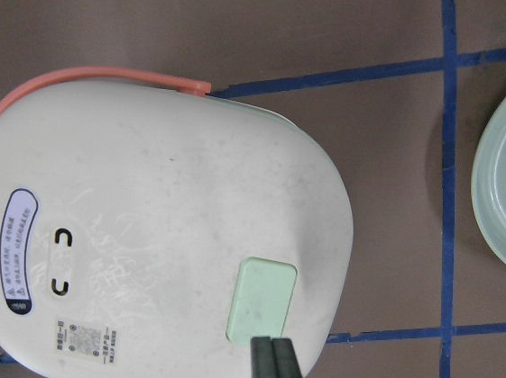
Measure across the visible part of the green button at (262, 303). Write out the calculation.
True size ≈ 2.6 cm
Edge pixels: (232, 297), (287, 309)
Size in pixels = √((287 - 232)² + (309 - 297)²) = 56 px
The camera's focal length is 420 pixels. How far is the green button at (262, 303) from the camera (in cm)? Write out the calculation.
Distance = focal length · true size / size in pixels = 420 · 2.6 / 56 = 19.5 cm
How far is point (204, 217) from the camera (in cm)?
18.1
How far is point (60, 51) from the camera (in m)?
0.34
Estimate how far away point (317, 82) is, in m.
0.33
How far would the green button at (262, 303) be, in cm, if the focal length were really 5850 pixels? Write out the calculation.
Distance = focal length · true size / size in pixels = 5850 · 2.6 / 56 = 271.6 cm
